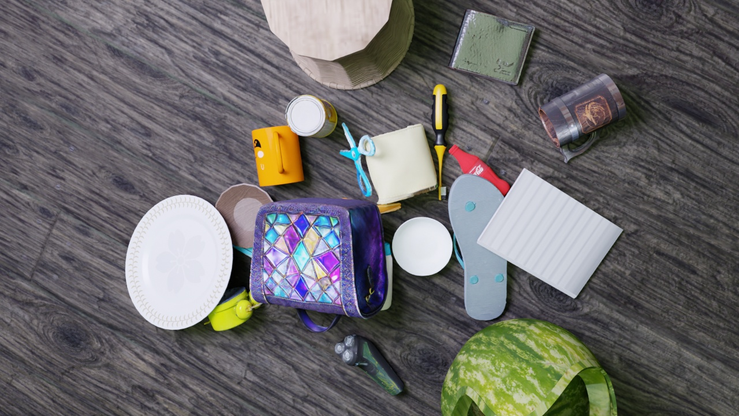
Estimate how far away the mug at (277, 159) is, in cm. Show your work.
Edge pixels: (273, 126), (281, 184)
Actual size parallel to the image plane ≈ 10.0 cm
Apparent size = √((281 − 273)² + (184 − 126)²) = 59 px
Focal length ≈ 530 px
Distance = focal length × actual size / apparent size = 530 × 10.0 / 59 = 89.8 cm
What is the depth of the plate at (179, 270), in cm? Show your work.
Edge pixels: (178, 195), (178, 330)
Actual size parallel to the image plane ≈ 24.5 cm
Apparent size = 330 − 195 = 135 px
Distance = focal length × actual size / apparent size = 530 × 24.5 / 135 = 96.2 cm
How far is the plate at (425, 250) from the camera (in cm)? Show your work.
Edge pixels: (391, 246), (452, 246)
Actual size parallel to the image plane ≈ 10.8 cm
Apparent size = 452 − 391 = 61 px
Distance = focal length × actual size / apparent size = 530 × 10.8 / 61 = 93.8 cm
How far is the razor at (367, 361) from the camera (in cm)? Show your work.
Edge pixels: (336, 343), (403, 389)
Actual size parallel to the image plane ≈ 14.7 cm
Apparent size = √((403 − 336)² + (389 − 343)²) = 81 px
Distance = focal length × actual size / apparent size = 530 × 14.7 / 81 = 96.2 cm
